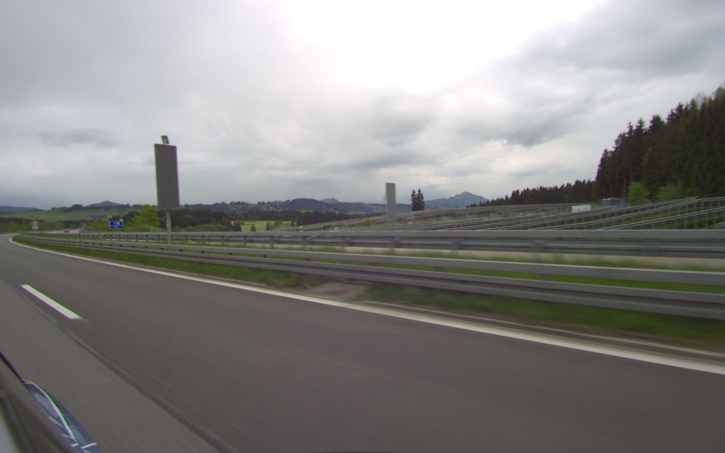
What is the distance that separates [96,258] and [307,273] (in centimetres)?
1826

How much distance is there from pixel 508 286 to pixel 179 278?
10.6 m

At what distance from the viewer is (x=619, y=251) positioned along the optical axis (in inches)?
299

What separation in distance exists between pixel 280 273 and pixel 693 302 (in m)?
8.54

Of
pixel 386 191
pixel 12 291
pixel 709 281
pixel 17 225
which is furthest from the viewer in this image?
pixel 17 225

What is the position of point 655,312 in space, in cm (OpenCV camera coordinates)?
(400, 113, 505)

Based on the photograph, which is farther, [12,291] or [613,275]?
[12,291]

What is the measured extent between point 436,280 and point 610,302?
2753 mm

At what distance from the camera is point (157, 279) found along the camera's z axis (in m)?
12.4

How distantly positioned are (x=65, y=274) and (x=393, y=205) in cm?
2411

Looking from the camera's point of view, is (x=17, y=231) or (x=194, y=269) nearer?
(x=194, y=269)

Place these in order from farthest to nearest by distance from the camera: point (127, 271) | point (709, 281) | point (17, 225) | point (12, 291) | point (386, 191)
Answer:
point (17, 225) → point (386, 191) → point (127, 271) → point (12, 291) → point (709, 281)

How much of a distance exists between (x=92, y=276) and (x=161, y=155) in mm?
7678

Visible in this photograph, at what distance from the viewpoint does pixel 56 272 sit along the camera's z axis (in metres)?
15.1

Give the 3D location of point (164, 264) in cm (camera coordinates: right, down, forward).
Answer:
(-772, 154, 1512)

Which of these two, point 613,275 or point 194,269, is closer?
point 613,275

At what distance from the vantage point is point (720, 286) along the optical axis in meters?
5.38

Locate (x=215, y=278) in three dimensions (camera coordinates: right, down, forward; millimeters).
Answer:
(-4403, 1603, 11758)

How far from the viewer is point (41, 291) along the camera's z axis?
31.6 feet

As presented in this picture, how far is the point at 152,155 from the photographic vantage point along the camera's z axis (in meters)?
18.5

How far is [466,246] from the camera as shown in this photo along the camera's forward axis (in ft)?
32.1

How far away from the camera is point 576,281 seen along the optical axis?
550 cm

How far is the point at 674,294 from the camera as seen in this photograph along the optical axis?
4.74 meters
